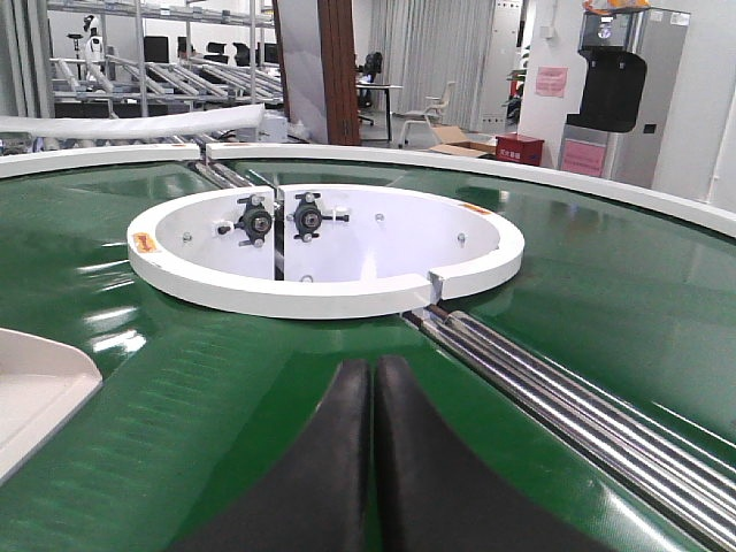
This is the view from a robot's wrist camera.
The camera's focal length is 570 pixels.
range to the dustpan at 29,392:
52 cm.
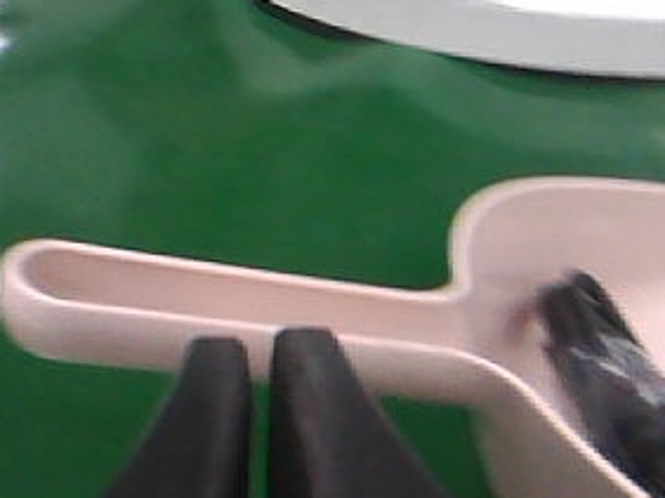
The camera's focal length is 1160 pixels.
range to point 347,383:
10 cm.
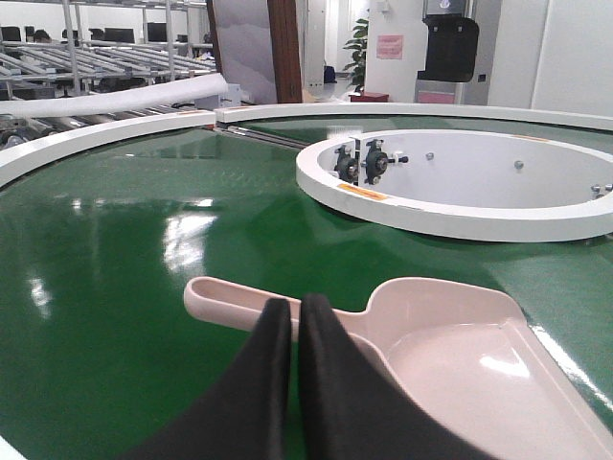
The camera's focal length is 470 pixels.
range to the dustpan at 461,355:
39 cm.
